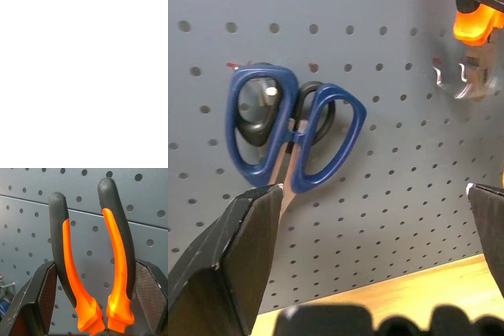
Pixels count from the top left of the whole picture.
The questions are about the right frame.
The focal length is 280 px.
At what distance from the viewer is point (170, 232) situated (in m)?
0.23

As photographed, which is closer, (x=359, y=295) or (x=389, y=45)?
(x=389, y=45)

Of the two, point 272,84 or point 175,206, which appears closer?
point 272,84

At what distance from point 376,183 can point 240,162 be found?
0.13 meters

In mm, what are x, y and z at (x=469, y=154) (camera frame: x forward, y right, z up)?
(270, 135, 14)

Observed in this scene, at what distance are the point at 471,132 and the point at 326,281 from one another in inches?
8.78

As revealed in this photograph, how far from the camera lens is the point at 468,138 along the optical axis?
10.18 inches

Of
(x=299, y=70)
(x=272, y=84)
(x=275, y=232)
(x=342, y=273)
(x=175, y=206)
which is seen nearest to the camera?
(x=275, y=232)

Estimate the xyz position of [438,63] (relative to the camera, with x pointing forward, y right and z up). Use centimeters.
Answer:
(20.9, 8.0, 8.2)

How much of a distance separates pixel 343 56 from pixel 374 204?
0.467 ft

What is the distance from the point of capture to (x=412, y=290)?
1.106ft

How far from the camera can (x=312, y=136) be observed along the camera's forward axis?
0.562 feet

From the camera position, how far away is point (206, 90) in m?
0.18

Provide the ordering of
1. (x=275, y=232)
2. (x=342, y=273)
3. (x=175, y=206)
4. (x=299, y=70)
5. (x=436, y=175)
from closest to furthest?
(x=275, y=232) → (x=299, y=70) → (x=175, y=206) → (x=436, y=175) → (x=342, y=273)

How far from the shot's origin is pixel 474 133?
0.26 meters

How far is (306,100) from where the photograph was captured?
17.8cm

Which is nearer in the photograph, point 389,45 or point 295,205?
point 389,45

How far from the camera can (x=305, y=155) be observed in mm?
176

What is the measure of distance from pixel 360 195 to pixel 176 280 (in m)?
0.21

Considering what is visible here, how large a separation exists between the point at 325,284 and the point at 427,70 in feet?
0.82

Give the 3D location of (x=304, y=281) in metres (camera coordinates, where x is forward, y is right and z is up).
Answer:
(0.306, -0.034, -0.125)

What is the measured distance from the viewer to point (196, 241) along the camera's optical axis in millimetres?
70

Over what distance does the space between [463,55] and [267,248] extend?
0.21 m
